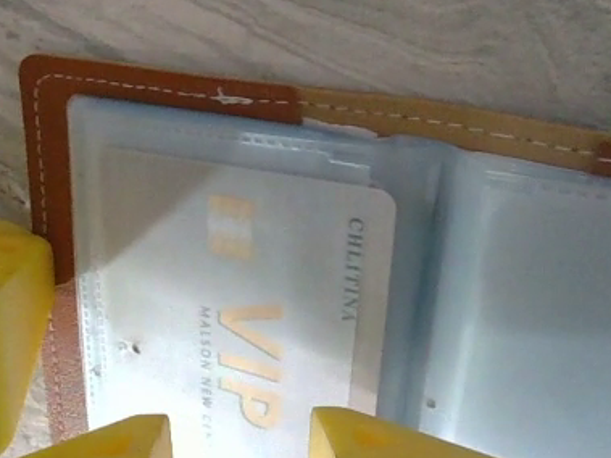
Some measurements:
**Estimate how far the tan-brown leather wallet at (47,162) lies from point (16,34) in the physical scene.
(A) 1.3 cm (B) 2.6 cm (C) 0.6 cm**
B

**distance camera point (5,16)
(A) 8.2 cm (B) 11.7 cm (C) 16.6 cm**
B

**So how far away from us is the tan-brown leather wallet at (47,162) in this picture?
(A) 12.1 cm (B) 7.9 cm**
A

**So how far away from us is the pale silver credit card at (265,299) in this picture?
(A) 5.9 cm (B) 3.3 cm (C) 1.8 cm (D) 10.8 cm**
D

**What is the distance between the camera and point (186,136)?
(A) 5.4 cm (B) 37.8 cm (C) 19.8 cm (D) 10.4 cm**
D

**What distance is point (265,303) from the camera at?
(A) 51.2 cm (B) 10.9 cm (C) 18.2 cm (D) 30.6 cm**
B

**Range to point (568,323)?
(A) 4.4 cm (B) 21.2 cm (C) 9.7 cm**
C

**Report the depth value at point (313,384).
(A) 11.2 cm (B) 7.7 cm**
A

